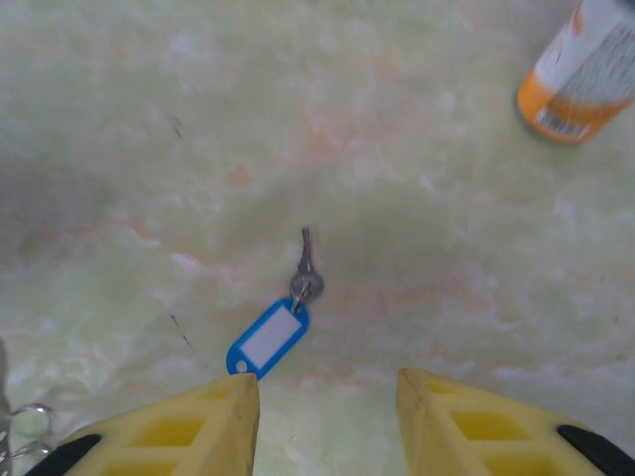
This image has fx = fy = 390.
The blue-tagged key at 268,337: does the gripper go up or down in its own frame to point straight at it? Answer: You'd move down.
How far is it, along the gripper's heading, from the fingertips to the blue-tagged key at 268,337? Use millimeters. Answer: Still 85 mm.
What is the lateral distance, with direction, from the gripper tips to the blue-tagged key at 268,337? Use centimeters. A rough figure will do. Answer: It comes to 3 cm to the left.
